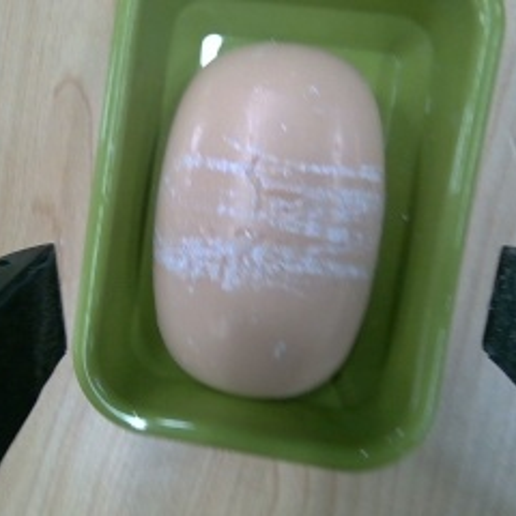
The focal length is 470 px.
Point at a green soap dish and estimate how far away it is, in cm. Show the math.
Location: (115, 267)
Endpoints: (93, 190), (462, 241)
Size in pixels = sqrt((462 - 93)^2 + (241 - 190)^2) = 373 px
Actual size: about 8.9 cm
Depth = focal length * actual size / size in pixels = 470 * 8.9 / 373 = 11.2 cm
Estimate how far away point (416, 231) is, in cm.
12.0
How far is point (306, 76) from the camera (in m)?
0.112
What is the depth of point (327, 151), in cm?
10.9
